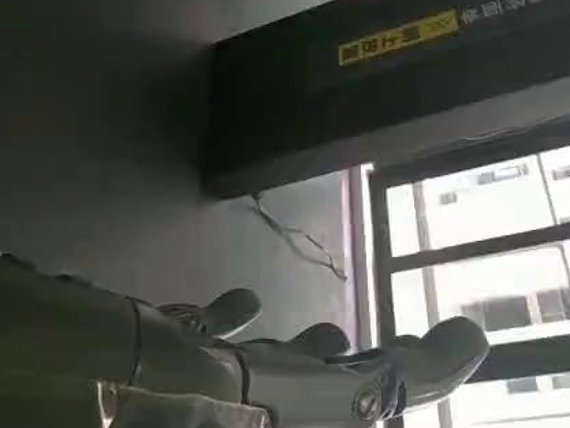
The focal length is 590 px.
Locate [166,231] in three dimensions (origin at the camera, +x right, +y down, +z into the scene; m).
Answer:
(-0.085, 0.012, 0.438)

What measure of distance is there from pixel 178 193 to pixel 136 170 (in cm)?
5.8

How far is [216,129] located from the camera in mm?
494

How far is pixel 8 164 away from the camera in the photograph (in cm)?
30.1

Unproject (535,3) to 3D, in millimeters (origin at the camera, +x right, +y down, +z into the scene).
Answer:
(172, -144, 386)

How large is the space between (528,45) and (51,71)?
297 mm

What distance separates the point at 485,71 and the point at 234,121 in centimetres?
20.4

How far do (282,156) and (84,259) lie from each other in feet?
0.536

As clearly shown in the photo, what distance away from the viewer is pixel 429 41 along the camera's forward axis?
41.6 cm

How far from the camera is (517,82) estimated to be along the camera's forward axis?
1.208 feet

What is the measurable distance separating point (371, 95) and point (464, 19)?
8.6 centimetres

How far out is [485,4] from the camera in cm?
40.6

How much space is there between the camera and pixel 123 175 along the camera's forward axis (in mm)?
395

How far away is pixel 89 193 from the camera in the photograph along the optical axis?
1.179 ft

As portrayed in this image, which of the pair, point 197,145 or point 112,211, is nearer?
point 112,211

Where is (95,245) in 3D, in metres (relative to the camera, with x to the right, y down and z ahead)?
(-0.110, 0.018, 0.357)

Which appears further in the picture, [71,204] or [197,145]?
[197,145]

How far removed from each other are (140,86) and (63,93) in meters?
0.087

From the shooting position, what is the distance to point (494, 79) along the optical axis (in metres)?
0.378

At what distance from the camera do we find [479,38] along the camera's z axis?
0.397 metres
